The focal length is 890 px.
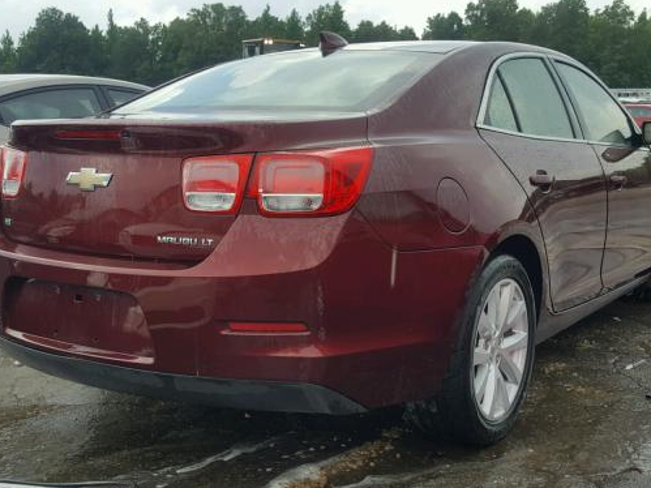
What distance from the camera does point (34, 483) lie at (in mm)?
3007

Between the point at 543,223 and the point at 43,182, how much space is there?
1.92 meters

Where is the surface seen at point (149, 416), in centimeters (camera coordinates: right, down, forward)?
(-73, 72, 370)

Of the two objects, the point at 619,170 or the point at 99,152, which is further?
the point at 619,170

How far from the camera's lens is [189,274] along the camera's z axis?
268 centimetres

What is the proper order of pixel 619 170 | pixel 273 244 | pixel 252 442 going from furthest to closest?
pixel 619 170 → pixel 252 442 → pixel 273 244

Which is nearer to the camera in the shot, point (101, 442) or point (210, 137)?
point (210, 137)

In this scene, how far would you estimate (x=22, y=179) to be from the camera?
123 inches

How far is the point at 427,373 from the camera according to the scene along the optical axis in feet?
9.70

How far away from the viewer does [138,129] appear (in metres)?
2.82

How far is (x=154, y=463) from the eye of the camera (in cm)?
318

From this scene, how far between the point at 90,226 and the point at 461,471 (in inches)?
59.5

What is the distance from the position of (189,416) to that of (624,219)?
2394 millimetres

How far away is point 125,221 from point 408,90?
1.12 metres

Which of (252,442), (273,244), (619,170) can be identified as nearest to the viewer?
(273,244)

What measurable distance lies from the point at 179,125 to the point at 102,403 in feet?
5.33

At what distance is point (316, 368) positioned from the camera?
2.67m

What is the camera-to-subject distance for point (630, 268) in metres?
4.75

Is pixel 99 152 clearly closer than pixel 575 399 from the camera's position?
Yes

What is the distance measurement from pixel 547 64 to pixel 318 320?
2255mm

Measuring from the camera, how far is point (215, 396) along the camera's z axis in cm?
275

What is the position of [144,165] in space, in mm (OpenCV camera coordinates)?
(-576, -251, 2811)

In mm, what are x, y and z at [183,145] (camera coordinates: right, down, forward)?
(-443, -307, 2758)
